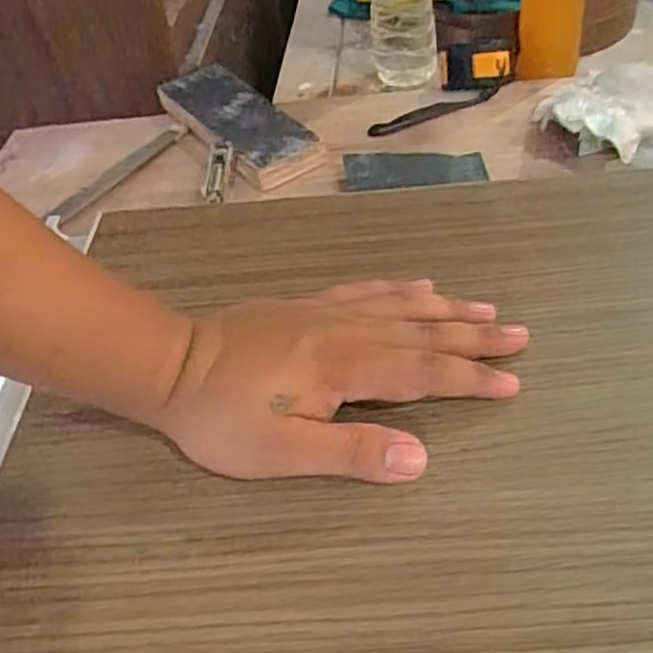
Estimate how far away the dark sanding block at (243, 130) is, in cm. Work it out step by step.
Edge pixels: (183, 75), (302, 175)
Actual size ~ 12.3 cm
Apparent size = sqrt((302 - 183)**2 + (175 - 75)**2) = 155 px
Focal length ~ 700 px
Depth = focal length * actual size / apparent size = 700 * 12.3 / 155 = 55.5 cm
